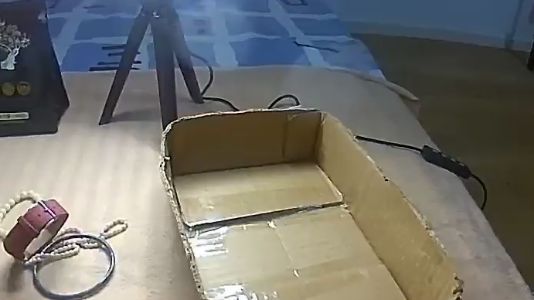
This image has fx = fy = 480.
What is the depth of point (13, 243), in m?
0.351
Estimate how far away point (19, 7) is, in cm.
48.6
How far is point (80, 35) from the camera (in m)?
0.853
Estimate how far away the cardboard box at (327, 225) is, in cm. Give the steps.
Physical size: about 18.5 cm
Opposite edges: (191, 267), (409, 201)
Size in the image = sqrt((409 - 191)^2 + (267 - 201)^2) = 228 px
Distance = focal length * physical size / size in the image = 480 * 18.5 / 228 = 38.9 cm
